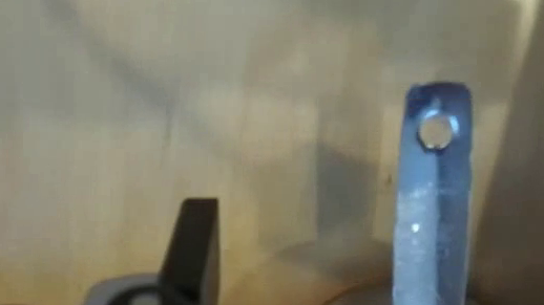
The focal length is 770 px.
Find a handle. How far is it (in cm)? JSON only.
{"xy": [431, 162], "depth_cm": 16.3}
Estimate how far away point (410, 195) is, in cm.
16.7
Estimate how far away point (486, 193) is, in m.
0.227
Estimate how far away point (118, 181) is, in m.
0.228
